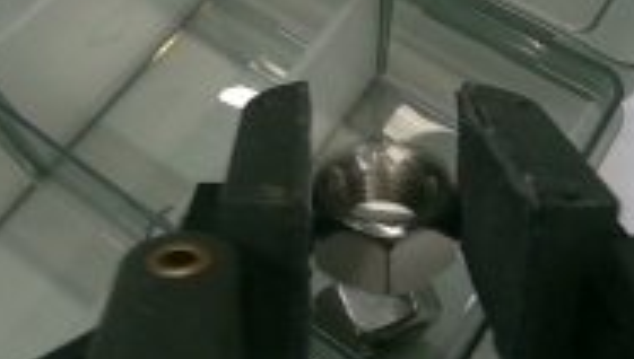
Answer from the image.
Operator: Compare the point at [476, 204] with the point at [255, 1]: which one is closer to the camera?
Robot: point at [476, 204]
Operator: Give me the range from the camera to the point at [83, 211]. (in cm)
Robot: 16.1
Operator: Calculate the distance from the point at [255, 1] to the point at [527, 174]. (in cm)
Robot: 12.0
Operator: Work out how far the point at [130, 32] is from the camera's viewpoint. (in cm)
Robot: 16.3
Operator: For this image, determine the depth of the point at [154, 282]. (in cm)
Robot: 6.6
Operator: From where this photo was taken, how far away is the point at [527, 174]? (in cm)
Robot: 7.6
